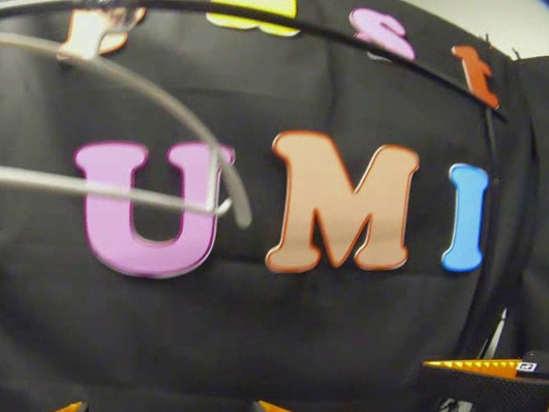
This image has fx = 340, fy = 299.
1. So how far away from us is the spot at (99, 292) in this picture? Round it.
20 inches.
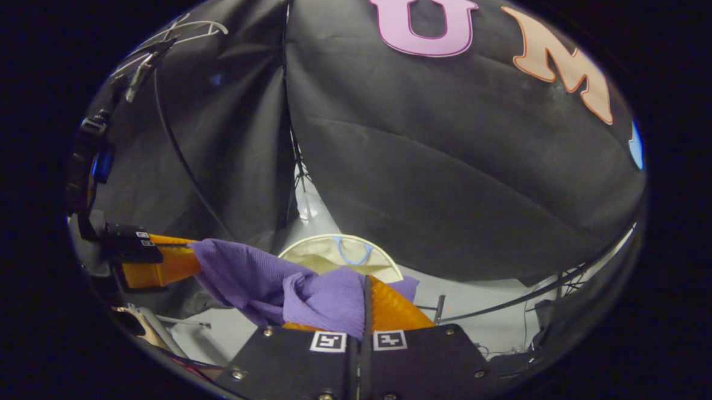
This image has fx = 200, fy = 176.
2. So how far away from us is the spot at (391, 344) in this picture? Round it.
2 inches.
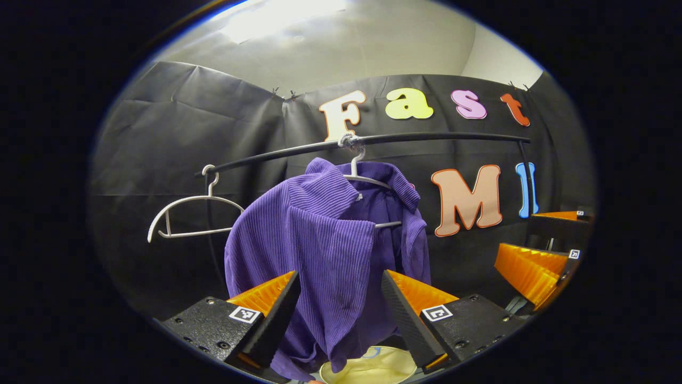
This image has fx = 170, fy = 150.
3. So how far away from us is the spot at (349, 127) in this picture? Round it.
31 inches.
